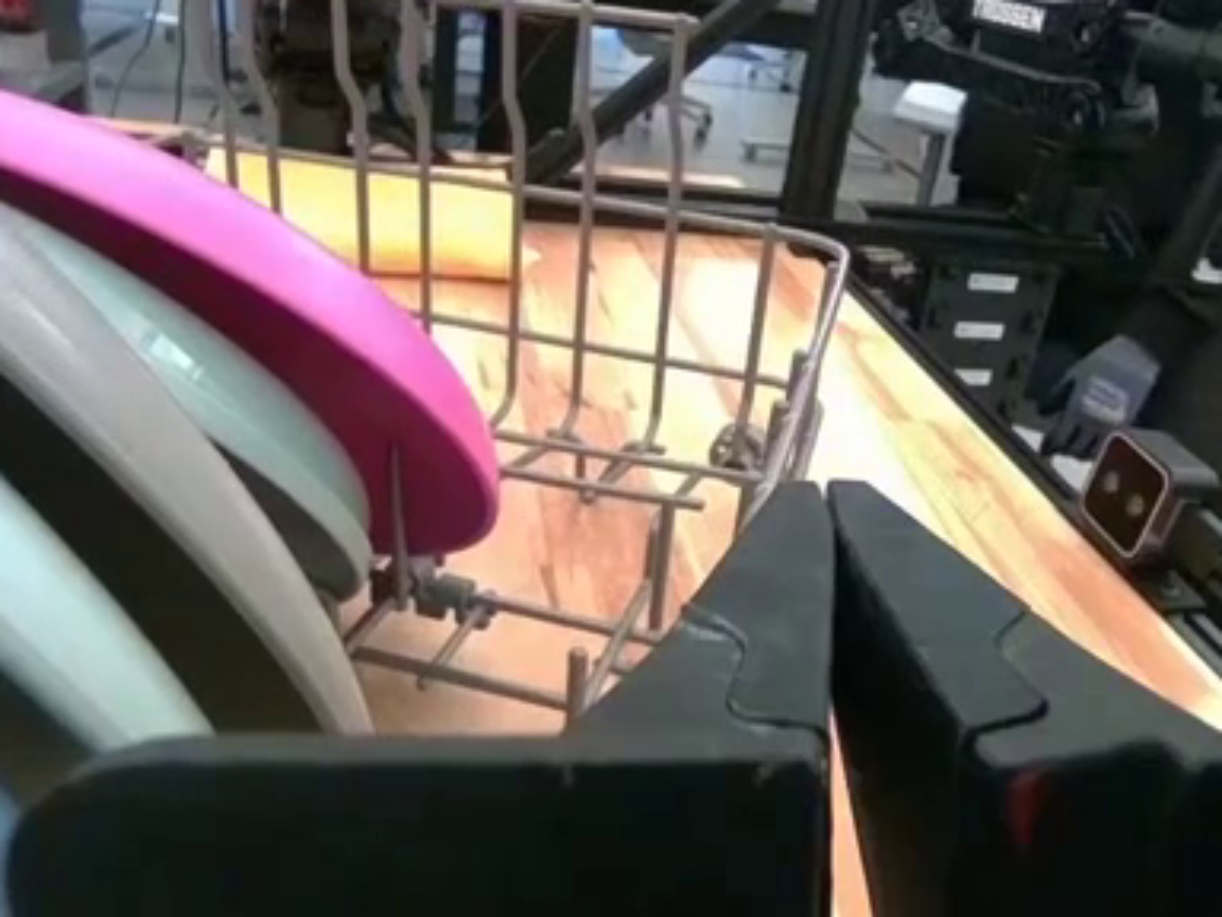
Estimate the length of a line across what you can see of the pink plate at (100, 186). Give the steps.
Real span ≈ 13.5 cm
Opposite edges: (26, 99), (492, 523)
Span in the image = √((492 - 26)² + (523 - 99)²) = 630 px
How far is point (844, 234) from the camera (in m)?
0.884
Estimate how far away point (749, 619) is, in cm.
7.4
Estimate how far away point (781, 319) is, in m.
0.647
